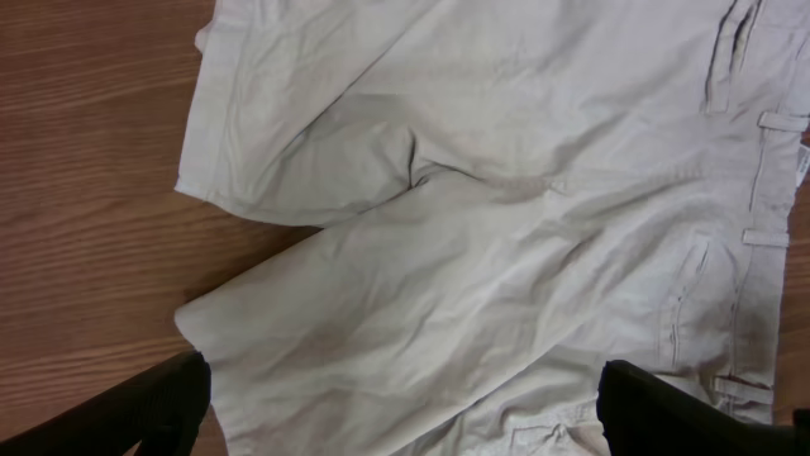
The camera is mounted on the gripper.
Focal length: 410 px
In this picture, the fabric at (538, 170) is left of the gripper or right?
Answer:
right
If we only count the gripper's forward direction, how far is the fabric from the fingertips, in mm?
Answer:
281
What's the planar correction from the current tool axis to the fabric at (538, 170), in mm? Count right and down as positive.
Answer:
(117, 41)
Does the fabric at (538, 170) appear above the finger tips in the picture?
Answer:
yes
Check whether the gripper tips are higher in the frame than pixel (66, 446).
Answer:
yes
